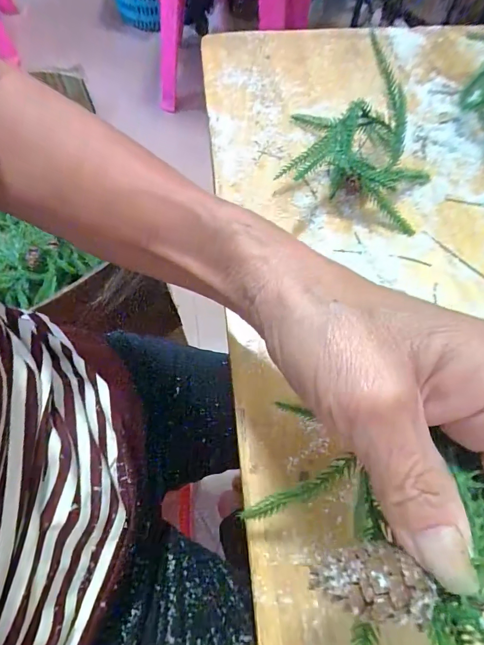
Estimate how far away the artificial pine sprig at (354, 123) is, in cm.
29.0
